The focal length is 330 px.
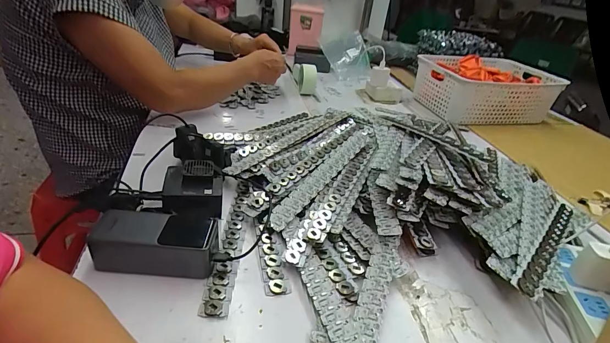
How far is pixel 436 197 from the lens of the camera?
44.2 cm

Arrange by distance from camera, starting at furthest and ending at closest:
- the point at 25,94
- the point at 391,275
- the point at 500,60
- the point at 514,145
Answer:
the point at 500,60
the point at 514,145
the point at 25,94
the point at 391,275

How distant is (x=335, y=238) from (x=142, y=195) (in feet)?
0.885

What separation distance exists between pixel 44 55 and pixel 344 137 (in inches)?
23.99

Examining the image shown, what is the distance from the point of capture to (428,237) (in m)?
0.448

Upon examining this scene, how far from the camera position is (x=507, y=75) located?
96.1 cm

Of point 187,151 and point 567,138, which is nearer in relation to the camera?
point 187,151

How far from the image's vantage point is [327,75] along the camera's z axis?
44.45 inches

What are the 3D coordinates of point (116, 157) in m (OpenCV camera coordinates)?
(-0.443, -0.033, 0.771)

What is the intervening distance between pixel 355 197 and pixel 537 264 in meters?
0.234

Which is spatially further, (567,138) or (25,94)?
(567,138)

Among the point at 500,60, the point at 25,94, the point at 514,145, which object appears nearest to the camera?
the point at 25,94

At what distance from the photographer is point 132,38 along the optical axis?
0.617 metres

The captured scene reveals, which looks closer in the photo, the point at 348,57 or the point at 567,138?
the point at 567,138

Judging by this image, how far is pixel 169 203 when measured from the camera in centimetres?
42.9

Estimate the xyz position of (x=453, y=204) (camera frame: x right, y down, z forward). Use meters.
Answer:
(0.201, 0.044, 0.443)

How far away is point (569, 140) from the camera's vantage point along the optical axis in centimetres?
91.4

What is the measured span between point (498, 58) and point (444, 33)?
0.193 metres

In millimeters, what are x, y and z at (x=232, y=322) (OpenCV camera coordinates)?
(-75, 156, 339)

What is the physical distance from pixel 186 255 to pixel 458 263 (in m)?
0.353

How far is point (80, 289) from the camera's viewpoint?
27.6 centimetres

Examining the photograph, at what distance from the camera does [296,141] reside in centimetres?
60.4

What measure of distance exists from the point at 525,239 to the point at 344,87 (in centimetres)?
75.7
